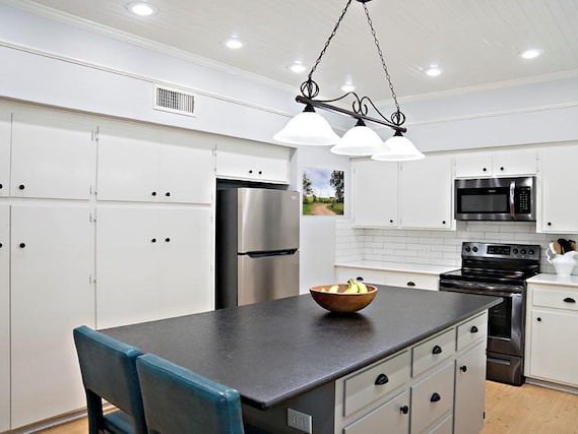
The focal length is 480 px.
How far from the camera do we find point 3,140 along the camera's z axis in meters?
2.88

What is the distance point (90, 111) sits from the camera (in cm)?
319

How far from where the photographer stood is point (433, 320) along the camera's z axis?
7.70 ft

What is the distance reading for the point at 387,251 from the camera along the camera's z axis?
5.63 m

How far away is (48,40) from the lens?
299 cm

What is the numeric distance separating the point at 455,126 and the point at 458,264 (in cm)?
144

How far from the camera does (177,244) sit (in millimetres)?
3814

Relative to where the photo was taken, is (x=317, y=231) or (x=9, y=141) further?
(x=317, y=231)

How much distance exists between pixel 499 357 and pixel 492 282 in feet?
2.10

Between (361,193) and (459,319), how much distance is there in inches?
126

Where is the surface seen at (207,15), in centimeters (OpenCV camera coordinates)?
(-52, -127, 303)

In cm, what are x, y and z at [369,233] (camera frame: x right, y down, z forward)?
(96, 20, 577)

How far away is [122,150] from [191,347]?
2.04 m

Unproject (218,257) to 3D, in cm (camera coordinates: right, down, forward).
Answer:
(-62, 36, 421)

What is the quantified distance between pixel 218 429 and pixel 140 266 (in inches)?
97.3

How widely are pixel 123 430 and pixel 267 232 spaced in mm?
2610

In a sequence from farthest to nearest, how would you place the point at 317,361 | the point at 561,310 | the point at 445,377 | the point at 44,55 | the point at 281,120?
the point at 281,120, the point at 561,310, the point at 44,55, the point at 445,377, the point at 317,361

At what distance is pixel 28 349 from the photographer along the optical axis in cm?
301

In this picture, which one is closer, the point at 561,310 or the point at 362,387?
the point at 362,387

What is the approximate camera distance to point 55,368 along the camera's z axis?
313 centimetres

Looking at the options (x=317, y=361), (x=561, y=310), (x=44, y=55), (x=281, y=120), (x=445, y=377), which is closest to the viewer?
(x=317, y=361)

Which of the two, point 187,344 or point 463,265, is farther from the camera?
point 463,265

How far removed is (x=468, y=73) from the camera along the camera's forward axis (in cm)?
420
